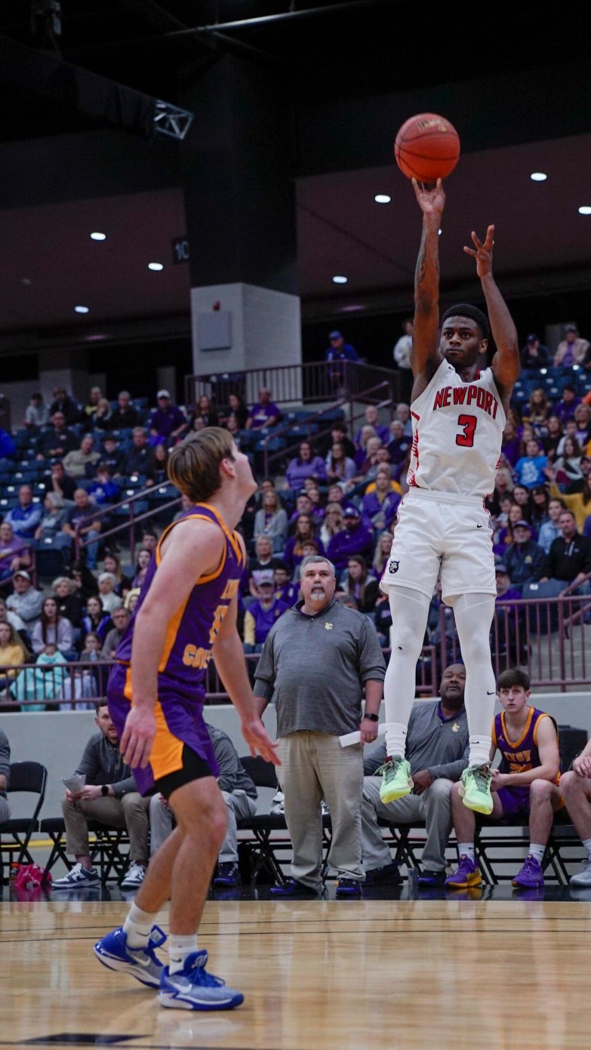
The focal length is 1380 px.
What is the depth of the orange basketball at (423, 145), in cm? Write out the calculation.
Endpoints: (427, 113), (427, 185)
Actual span ~ 31.4 cm
Span in pixels = 185 - 113 = 72 px
Distance from the camera = focal length * actual span / span in pixels = 1380 * 31.4 / 72 = 601.8 cm
